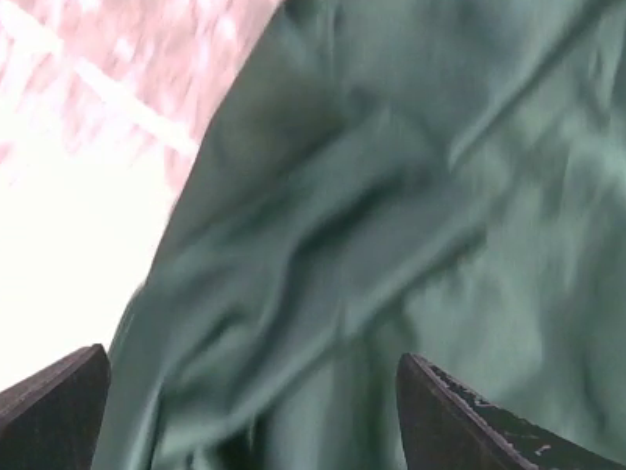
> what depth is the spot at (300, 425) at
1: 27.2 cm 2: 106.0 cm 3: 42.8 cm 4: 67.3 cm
1
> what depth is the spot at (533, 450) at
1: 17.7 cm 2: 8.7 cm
2
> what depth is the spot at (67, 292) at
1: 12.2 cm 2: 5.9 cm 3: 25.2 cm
3
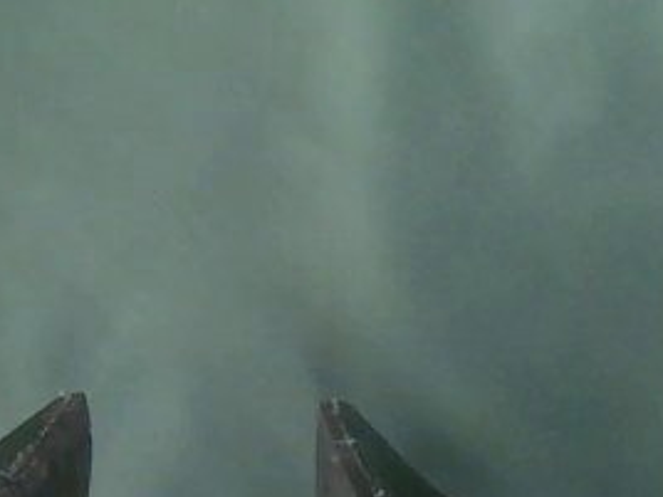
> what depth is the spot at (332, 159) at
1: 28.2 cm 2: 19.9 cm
2
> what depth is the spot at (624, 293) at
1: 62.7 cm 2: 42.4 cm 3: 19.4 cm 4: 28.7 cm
3
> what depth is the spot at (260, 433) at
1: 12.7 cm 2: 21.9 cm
2
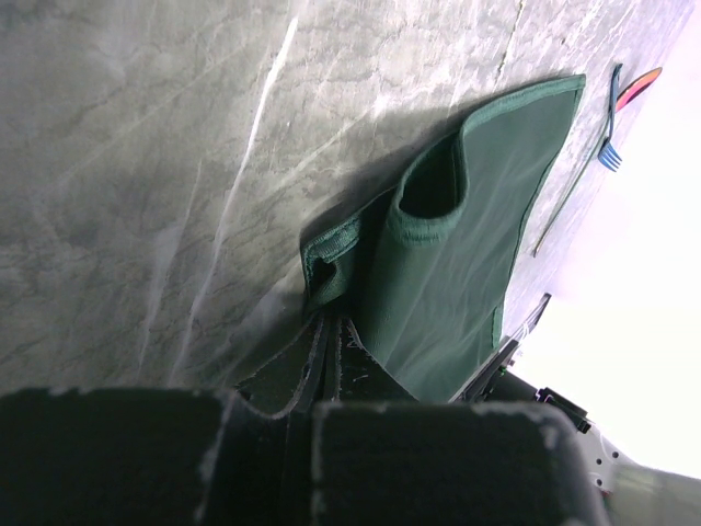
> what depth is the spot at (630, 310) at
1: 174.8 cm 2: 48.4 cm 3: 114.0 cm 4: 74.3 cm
4
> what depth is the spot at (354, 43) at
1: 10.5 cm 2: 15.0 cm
1
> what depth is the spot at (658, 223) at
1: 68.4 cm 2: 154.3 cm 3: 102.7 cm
1
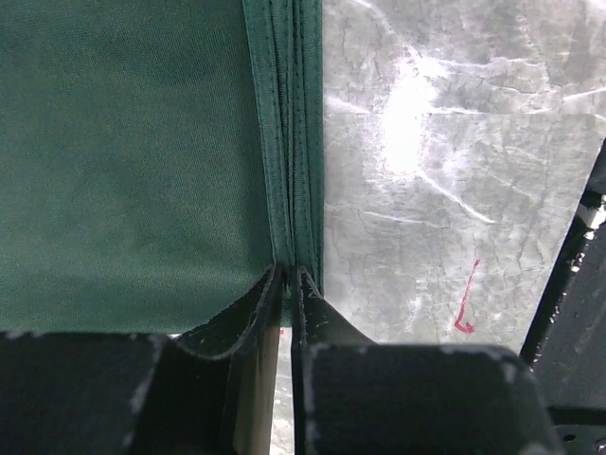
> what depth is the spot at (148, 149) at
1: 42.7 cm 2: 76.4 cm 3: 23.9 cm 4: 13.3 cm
4
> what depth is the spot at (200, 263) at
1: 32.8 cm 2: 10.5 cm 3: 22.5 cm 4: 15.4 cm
4
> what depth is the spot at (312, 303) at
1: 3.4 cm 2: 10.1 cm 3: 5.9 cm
2
